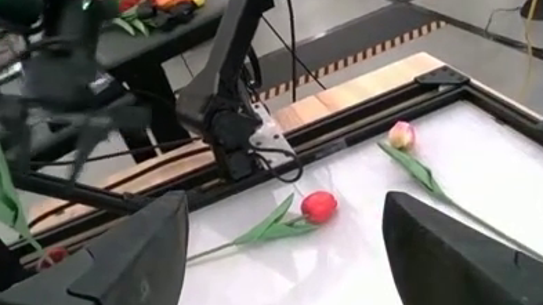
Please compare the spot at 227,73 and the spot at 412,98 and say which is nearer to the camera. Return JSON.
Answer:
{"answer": "spot at 227,73"}
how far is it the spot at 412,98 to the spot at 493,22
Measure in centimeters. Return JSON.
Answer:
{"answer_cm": 256.3}
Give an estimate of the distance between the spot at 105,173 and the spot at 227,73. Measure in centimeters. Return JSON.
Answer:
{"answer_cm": 38.4}
